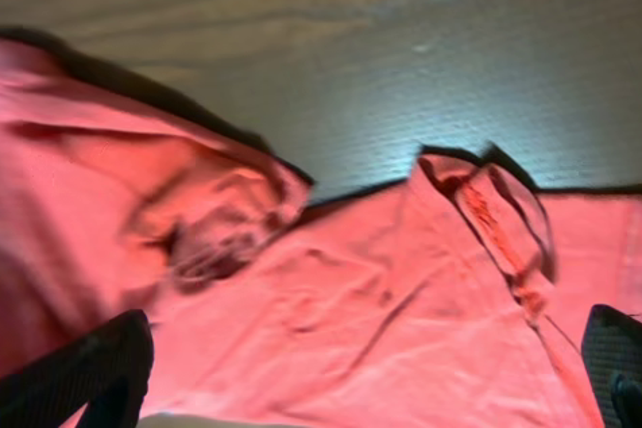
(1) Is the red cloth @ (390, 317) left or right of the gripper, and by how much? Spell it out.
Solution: Fifteen millimetres right.
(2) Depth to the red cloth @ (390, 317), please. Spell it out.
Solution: Two hundred sixty-eight millimetres.
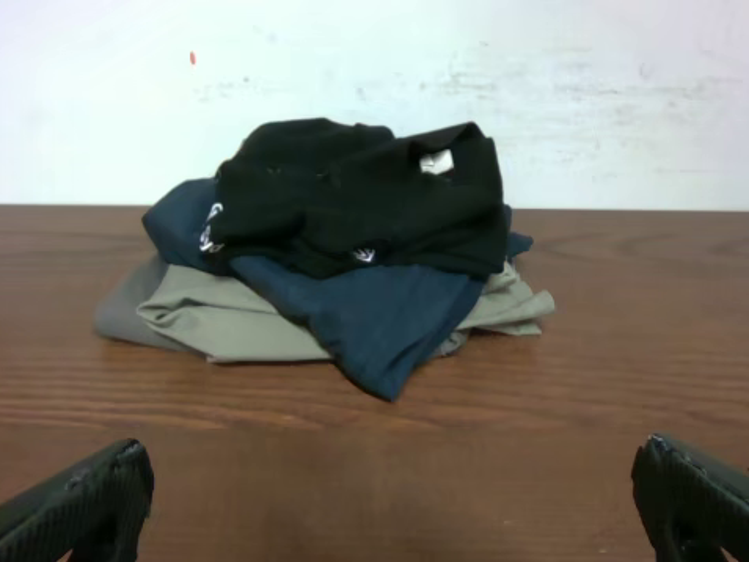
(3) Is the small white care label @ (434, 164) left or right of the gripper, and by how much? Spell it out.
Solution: Thirty-two millimetres right.
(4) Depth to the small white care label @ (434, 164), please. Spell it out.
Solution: Four hundred twenty-two millimetres.
